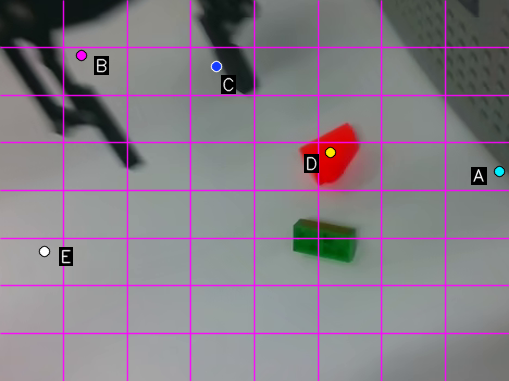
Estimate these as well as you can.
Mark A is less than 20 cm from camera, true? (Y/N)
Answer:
N
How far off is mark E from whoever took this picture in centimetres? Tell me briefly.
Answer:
Roughly 40 cm from the viewpoint.
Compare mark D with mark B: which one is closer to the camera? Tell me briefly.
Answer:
Mark D, it seems.
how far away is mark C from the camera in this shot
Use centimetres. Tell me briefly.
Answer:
Depth: 44 cm.
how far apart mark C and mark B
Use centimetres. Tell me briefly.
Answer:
About 11 cm, straight-line.
